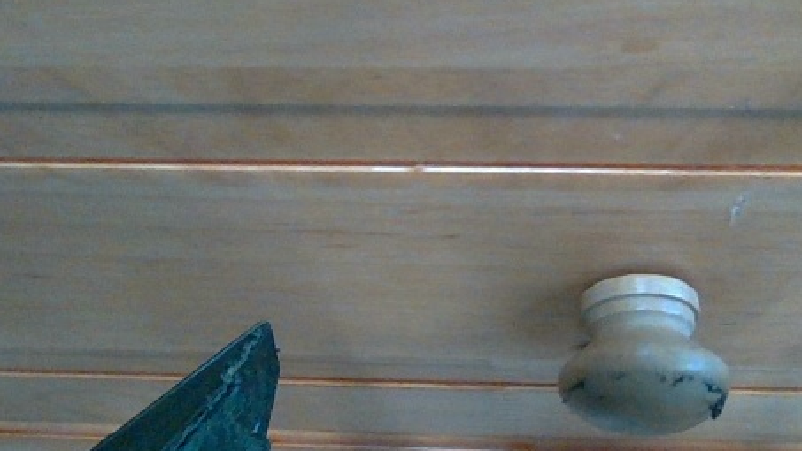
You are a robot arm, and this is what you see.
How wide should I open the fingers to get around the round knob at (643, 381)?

1.8 cm

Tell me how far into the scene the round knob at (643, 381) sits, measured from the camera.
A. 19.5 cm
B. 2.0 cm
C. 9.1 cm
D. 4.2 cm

C

